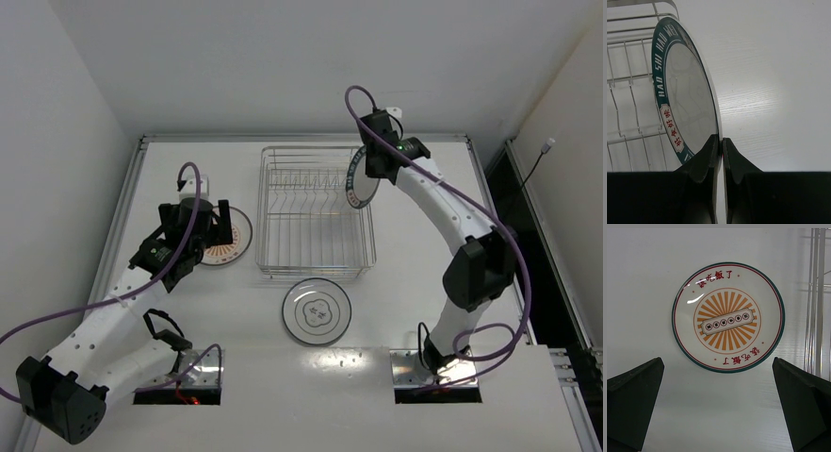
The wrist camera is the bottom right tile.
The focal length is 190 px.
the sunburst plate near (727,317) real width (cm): 20
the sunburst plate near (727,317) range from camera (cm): 34
